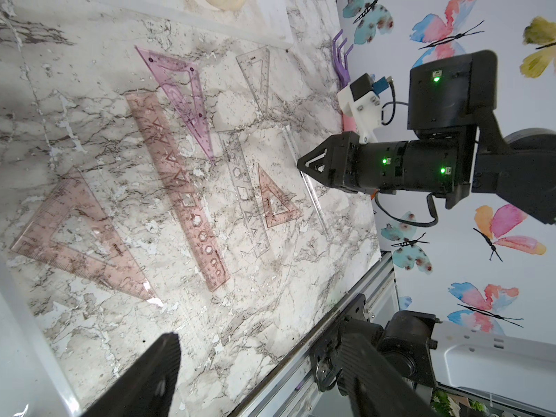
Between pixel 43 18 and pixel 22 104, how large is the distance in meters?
0.07

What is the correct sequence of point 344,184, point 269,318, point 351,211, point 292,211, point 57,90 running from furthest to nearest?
1. point 351,211
2. point 292,211
3. point 269,318
4. point 344,184
5. point 57,90

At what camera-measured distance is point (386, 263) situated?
641mm

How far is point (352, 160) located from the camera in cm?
29.4

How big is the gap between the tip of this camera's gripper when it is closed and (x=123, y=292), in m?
0.17

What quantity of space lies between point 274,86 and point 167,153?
8.57 inches

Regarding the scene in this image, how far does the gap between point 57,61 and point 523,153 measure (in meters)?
0.38

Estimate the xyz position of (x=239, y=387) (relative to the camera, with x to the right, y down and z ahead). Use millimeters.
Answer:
(-47, 203, 276)

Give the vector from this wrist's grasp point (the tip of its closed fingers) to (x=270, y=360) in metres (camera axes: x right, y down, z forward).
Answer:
(-0.004, 0.141, 0.222)

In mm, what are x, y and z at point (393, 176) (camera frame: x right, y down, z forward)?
(126, -33, 269)

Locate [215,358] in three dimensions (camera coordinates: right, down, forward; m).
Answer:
(-0.071, 0.158, 0.256)

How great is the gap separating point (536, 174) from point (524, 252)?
1.436ft

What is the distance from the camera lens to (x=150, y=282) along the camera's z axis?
215 mm

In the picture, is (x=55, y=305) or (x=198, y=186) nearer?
(x=55, y=305)

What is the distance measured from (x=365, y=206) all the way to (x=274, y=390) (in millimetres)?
415

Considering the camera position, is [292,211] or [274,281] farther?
[292,211]

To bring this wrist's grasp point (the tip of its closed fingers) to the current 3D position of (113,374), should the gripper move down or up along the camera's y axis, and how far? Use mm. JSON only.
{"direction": "down", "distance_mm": 80}

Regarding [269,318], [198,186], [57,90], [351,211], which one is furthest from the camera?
[351,211]

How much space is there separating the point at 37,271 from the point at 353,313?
0.47m

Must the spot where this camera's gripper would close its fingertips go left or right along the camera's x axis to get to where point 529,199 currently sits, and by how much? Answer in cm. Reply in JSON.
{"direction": "right", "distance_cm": 19.9}

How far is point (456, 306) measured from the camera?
591 mm

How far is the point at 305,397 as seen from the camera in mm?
352

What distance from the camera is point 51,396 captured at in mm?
157

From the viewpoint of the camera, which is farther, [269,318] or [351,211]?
[351,211]

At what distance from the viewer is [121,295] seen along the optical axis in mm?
196

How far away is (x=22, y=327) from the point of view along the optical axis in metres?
0.15

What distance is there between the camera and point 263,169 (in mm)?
343
